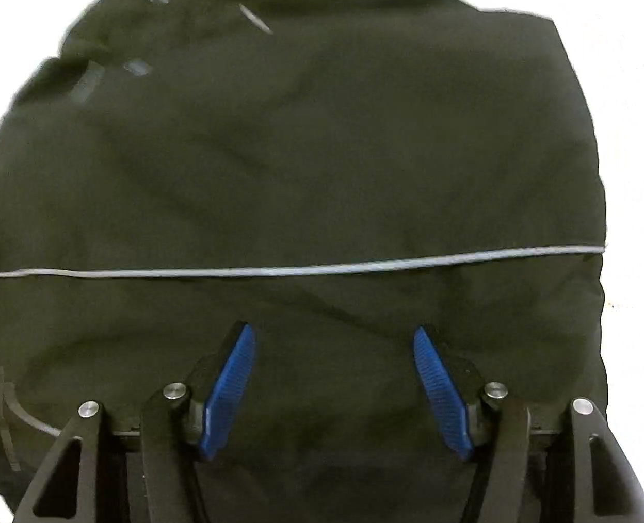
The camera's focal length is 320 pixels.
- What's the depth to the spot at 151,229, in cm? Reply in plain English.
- In camera coordinates, the spot at 151,229 has a depth of 17.5 centimeters.
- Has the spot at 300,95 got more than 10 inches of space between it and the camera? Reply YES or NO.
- NO.
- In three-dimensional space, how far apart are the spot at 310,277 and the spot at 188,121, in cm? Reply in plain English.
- Measured point to point, the spot at 310,277 and the spot at 188,121 are 12.6 centimeters apart.
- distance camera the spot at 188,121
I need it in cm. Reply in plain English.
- The distance between the lens and the spot at 188,121 is 17.6 centimeters.
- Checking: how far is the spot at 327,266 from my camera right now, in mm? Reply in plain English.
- The distance from the camera to the spot at 327,266 is 163 millimeters.
